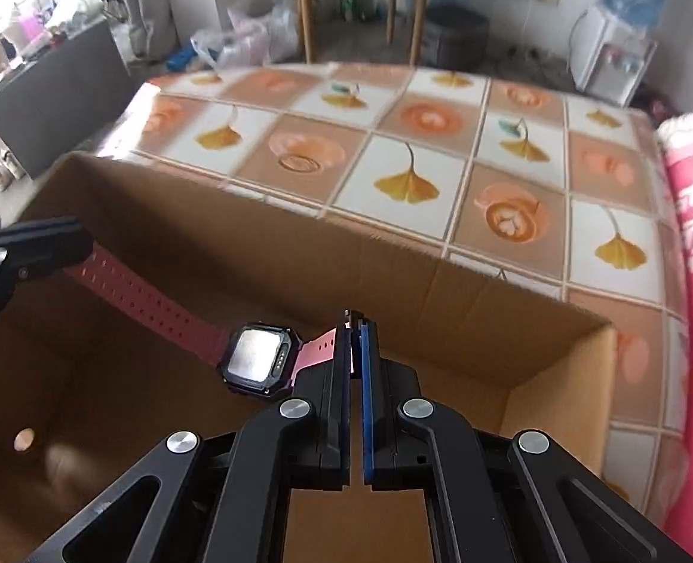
Prompt: Is the gap between the camera and the spot at (x=235, y=229) smaller than 0.3 m? (Y/N)
Response: Y

Prompt: Tell me the distance from the camera to the spot at (x=460, y=158).
Response: I'd estimate 0.298 m.

Prompt: Which has the lower depth value, the spot at (x=368, y=362) or the spot at (x=505, y=112)?
Response: The spot at (x=368, y=362) is in front.

Prompt: Seen from the camera, which is farther off, the spot at (x=363, y=255) or the spot at (x=199, y=234)?
Response: It would be the spot at (x=199, y=234).

Prompt: At what distance from the camera does the spot at (x=445, y=238) appear?
Response: The spot at (x=445, y=238) sits about 0.257 m away.

